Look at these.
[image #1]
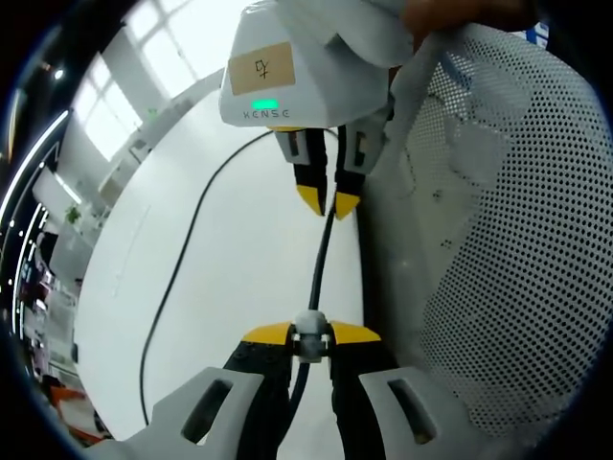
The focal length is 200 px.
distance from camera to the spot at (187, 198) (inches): 16
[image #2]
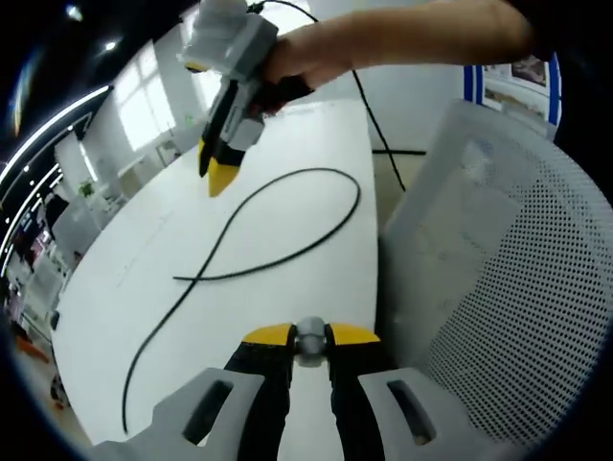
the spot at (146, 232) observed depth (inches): 19
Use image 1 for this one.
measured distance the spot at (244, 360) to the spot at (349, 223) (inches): 8
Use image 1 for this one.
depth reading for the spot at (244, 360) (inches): 3
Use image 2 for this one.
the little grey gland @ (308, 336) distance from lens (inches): 4
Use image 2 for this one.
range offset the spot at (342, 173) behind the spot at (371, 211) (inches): 5
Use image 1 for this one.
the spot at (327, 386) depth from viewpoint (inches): 6
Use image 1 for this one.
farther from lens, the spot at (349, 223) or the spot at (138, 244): spot at (138, 244)
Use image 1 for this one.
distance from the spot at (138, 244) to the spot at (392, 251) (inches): 22
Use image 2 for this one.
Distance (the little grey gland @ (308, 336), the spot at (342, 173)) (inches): 17
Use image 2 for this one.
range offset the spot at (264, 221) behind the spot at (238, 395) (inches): 14
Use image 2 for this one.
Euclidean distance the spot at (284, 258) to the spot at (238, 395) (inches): 10
